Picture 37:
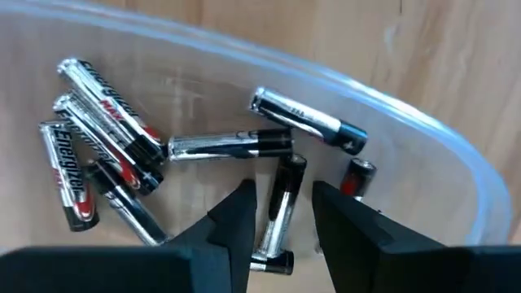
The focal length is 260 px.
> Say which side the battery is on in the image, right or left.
Left
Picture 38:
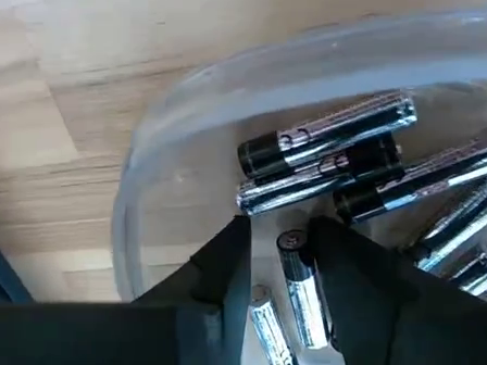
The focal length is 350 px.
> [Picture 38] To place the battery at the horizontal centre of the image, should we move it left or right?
Left
